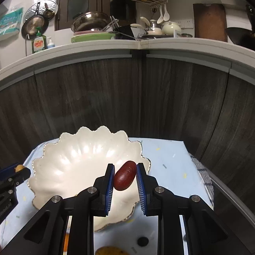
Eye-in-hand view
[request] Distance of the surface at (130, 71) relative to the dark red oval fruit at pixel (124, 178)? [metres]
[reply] They're about 0.491 m apart.
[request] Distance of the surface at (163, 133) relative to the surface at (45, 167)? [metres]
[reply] They're about 0.460 m apart.
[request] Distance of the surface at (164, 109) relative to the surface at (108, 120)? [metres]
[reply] They're about 0.261 m apart.
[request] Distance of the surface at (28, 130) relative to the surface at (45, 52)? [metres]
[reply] They're about 0.308 m apart.
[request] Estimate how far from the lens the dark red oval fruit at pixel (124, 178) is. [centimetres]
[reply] Its depth is about 10.1 cm.
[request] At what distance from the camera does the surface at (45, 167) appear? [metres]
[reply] It's about 0.252 m away.
